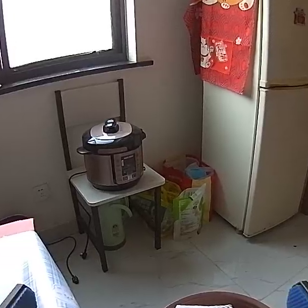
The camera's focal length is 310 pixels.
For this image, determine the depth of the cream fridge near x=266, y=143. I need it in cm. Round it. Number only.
143
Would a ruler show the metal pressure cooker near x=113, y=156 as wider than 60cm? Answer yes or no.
no
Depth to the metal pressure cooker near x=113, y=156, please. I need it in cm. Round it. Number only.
130
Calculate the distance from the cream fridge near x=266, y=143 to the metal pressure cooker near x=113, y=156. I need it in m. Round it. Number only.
0.73
